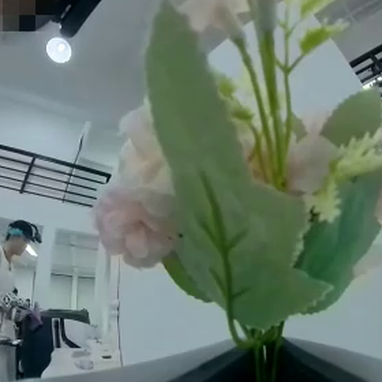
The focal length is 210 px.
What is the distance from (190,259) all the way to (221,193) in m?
0.033

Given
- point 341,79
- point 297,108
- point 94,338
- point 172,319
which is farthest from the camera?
point 94,338

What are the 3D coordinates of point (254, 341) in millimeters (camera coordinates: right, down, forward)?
(25, 69, 75)

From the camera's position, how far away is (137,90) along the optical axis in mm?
5168

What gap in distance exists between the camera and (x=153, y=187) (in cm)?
9.0

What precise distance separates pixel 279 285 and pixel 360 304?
19.0cm

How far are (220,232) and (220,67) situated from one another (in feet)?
2.940

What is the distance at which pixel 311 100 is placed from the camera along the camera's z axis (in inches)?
12.78

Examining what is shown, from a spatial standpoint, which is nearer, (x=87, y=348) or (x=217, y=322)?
(x=217, y=322)

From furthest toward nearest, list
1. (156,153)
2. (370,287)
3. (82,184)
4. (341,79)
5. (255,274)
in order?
(82,184)
(341,79)
(370,287)
(156,153)
(255,274)

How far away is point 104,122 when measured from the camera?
5209 millimetres

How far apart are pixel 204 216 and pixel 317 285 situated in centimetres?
5.2

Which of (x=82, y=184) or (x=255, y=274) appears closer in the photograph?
(x=255, y=274)

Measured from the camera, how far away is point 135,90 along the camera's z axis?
5.147m

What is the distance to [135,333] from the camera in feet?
2.727

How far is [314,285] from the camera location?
6.3 centimetres

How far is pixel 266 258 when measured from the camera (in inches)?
2.68

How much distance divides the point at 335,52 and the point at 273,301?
1.541 feet

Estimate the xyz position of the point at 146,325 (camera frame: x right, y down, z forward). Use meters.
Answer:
(-0.203, 0.500, 0.718)

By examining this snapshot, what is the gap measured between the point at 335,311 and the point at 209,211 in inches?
9.07

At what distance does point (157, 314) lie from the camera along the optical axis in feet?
2.119

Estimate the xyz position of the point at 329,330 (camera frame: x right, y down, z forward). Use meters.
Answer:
(0.157, 0.168, 0.169)

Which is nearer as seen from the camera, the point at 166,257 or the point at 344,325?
the point at 166,257
